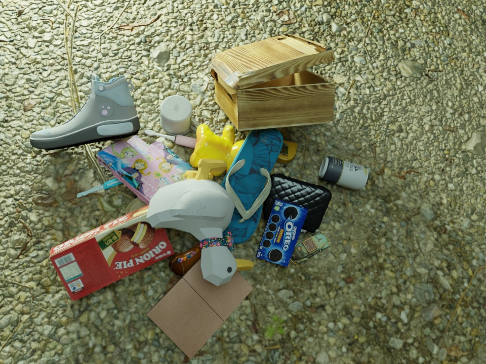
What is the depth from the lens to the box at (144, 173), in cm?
111.7
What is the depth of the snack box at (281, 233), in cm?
109.6
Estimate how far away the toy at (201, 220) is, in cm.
100.1
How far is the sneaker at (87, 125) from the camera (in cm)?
109.1
